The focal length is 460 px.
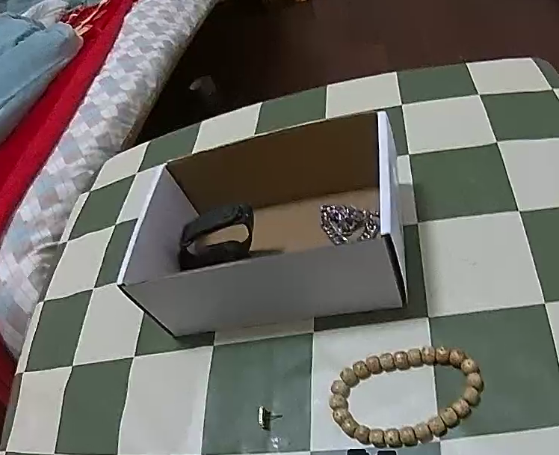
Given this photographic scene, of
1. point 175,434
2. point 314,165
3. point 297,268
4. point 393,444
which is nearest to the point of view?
point 393,444

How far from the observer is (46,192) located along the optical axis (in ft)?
1.893

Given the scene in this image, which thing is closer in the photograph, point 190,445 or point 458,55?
point 190,445

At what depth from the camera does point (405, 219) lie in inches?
12.91

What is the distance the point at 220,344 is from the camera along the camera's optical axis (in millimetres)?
315

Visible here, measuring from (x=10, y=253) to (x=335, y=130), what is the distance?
423 millimetres

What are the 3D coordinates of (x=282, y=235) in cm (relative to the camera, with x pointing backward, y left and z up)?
(-35.9, -0.2, -0.6)

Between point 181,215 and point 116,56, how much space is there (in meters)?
0.636

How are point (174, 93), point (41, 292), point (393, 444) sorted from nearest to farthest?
point (393, 444) < point (41, 292) < point (174, 93)

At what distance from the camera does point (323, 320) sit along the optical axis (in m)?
0.296

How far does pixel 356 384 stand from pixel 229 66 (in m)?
1.650

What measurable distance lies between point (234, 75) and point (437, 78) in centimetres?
130.6

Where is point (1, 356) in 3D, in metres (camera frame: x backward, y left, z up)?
(-0.488, 0.357, -0.131)

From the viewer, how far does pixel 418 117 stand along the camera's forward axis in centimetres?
40.6

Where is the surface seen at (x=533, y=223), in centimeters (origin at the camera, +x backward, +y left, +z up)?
(-28.7, -17.4, 1.0)

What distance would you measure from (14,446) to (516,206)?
461mm

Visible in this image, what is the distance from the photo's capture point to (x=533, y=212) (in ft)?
0.964

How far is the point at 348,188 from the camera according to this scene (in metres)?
0.364

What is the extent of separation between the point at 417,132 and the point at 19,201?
0.503 metres

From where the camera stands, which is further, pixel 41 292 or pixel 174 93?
pixel 174 93

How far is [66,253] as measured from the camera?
477mm

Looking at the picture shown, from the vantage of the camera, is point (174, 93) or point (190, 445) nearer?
point (190, 445)

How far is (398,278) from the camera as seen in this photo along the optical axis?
260 millimetres
